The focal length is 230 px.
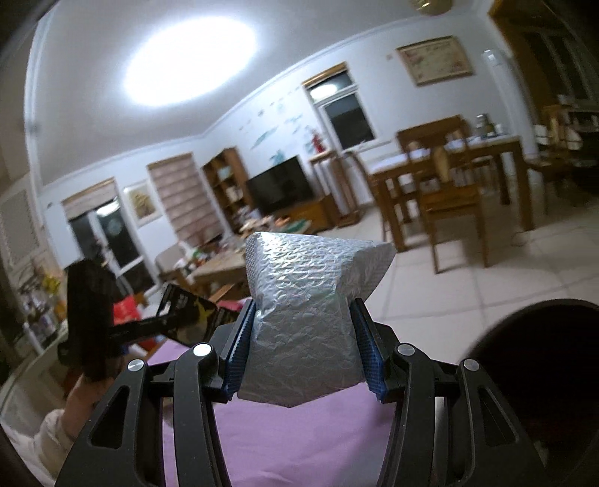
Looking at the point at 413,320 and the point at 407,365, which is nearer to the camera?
the point at 407,365

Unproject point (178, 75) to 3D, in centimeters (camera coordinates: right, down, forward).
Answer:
(-167.1, -238.8, 214.8)

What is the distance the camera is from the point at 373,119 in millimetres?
3007

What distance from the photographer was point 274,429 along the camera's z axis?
0.738 feet

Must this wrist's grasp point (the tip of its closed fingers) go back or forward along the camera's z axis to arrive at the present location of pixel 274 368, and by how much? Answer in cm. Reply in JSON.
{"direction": "back", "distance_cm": 2.8}

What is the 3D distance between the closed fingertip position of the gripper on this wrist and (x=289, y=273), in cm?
2.5

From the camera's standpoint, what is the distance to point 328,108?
3.27 m

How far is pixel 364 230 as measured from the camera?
9.782 feet

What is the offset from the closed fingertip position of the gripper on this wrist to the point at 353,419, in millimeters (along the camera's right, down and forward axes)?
(57, 147, 71)

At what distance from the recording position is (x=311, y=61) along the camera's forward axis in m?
2.85

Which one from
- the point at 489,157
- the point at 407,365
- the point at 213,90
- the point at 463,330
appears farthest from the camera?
the point at 213,90

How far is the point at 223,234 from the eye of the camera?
467.8 cm

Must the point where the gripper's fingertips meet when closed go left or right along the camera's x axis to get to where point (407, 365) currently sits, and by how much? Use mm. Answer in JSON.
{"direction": "right", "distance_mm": 39}

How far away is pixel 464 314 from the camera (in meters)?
1.05

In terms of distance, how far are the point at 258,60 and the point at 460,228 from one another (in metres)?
3.62

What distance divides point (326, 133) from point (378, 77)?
129.2cm

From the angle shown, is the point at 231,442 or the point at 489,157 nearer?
the point at 231,442

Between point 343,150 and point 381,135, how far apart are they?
0.70 metres

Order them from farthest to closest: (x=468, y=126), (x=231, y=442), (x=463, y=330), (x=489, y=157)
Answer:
(x=468, y=126), (x=489, y=157), (x=463, y=330), (x=231, y=442)

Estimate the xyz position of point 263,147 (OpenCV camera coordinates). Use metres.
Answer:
(-0.699, -1.935, 4.010)

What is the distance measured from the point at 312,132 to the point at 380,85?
1.40m

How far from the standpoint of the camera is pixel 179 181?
3.97 meters

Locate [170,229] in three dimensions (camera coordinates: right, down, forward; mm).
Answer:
(-2348, -389, 3705)

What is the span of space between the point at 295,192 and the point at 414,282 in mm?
2659

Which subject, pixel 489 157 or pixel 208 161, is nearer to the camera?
pixel 489 157

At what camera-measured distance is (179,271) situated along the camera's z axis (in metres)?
2.96

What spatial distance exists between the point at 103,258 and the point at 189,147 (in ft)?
9.47
